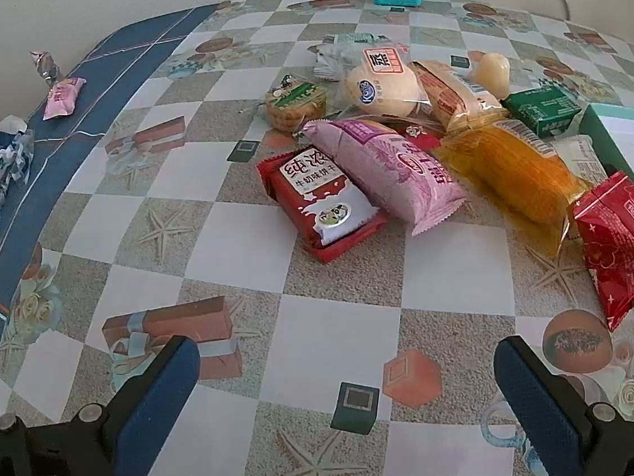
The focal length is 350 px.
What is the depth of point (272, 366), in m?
0.170
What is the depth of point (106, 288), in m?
0.197
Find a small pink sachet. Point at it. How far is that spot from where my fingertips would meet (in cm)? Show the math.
Where the fingertips would meet: at (344, 329), depth ≈ 13.1 cm
Small pink sachet: at (404, 180), depth ≈ 17.9 cm
Forward = object depth − fingertip depth = 17.9 − 13.1 = 4.8 cm
Right of the fingertips ≈ 3.1 cm
Down from the fingertips ≈ -6.5 cm
Total distance = √(forward² + right² + down²) = √(4.8² + 3.1² + (-6.5)²) = 8.7 cm
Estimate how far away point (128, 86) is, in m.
0.350
